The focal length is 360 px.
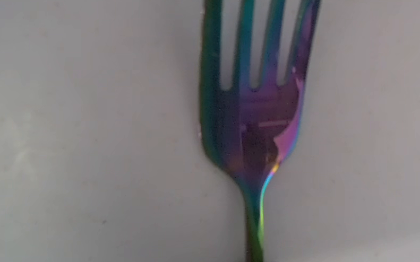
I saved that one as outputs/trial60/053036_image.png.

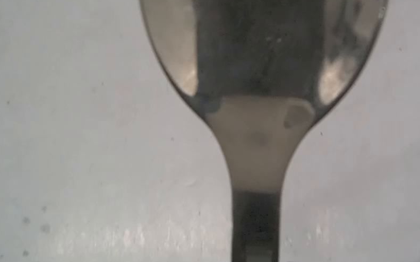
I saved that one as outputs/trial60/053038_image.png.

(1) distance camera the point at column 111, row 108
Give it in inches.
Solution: Approximately 7.1 inches.
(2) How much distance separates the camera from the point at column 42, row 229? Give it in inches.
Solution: Approximately 8.1 inches.
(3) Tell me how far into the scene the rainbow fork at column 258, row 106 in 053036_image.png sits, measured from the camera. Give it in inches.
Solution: Approximately 3.1 inches.
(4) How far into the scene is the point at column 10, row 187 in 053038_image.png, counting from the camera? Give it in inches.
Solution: Approximately 7.9 inches.
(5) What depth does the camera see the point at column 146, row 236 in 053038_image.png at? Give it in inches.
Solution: Approximately 7.9 inches.
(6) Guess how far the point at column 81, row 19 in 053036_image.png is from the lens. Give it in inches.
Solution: Approximately 2.8 inches.
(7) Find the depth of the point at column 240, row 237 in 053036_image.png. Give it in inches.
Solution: Approximately 3.8 inches.
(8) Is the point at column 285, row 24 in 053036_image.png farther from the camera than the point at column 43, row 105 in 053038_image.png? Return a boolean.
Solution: False
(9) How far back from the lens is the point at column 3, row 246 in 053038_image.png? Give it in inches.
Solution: Approximately 8.3 inches.
